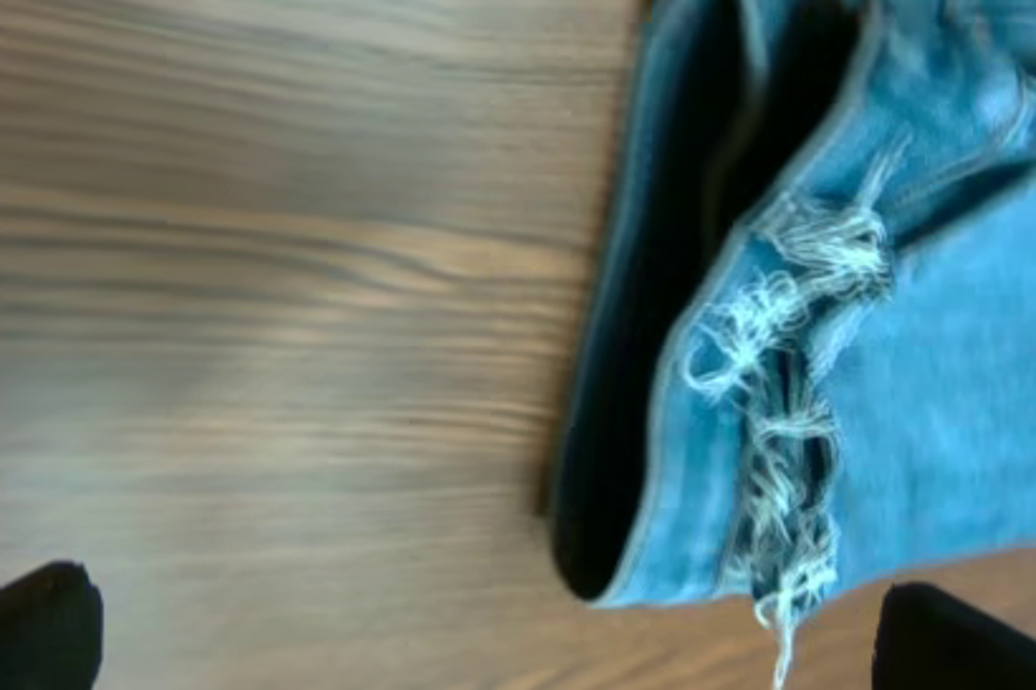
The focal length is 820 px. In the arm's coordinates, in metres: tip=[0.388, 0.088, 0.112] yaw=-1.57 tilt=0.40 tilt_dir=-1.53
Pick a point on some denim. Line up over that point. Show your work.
Denim: at (941, 324)
Where the gripper would land: (294, 257)
Gap right in the picture: about 0.204 m
Gap up in the picture: about -0.045 m
Picture right, in the arm's axes = (cos(yaw), sin(yaw)) = (cos(-1.57), sin(-1.57)) = (0.001, -1.000)
Picture up, in the arm's axes = (-sin(yaw), cos(yaw)) = (1.000, 0.001)
Move = gap right * picture right + gap up * picture up = 0.204 * (0.001, -1.000) + (-0.045) * (1.000, 0.001) = (-0.045, -0.204) m
Goal = tip + move = (0.388, 0.088) + (-0.045, -0.204) = (0.343, -0.116) m
Distance to move = sqrt((-0.045)^2 + (-0.204)^2) = 0.209 m
Lined up already (within 0.02 m)? 0.209 >= 0.02, so no
